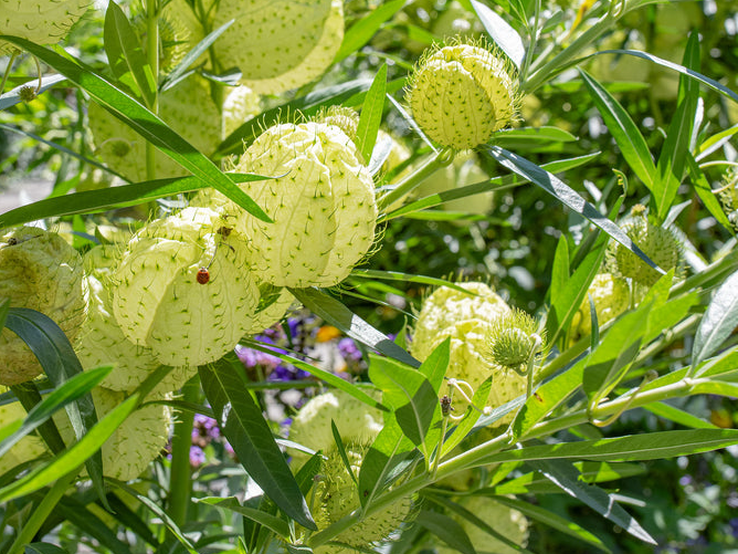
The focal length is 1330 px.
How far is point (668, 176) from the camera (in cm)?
62.3
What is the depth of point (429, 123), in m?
0.555
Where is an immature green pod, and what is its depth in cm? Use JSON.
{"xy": [307, 205], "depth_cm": 48.2}
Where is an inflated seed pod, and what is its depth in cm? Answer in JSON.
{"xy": [185, 289], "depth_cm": 47.9}
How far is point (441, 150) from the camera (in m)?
0.567
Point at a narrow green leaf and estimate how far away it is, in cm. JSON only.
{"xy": [141, 122], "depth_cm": 46.3}
